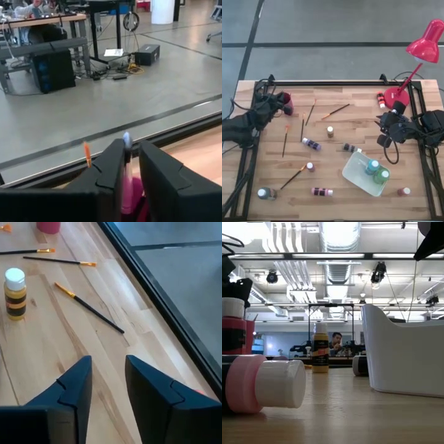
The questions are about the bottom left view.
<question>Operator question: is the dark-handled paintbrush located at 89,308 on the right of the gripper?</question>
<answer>no</answer>
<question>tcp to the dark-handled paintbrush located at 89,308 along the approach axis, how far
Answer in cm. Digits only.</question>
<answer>31.8</answer>
